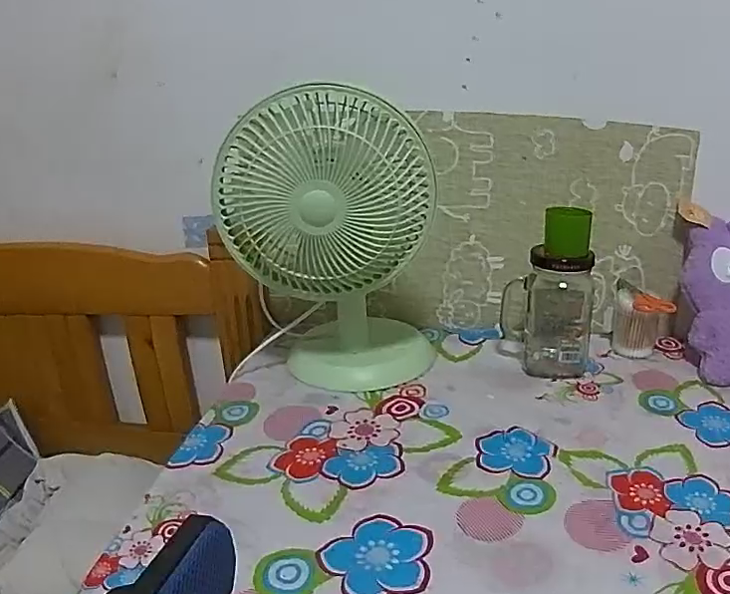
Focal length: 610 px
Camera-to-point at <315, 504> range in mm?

About 484 mm.

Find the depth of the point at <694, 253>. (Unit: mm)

Somewhere near 676 mm.

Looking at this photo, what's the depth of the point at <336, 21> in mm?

It's 719 mm away.

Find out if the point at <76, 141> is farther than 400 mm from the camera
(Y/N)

Y

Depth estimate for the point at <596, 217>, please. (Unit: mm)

The point at <596, 217> sits about 740 mm away.

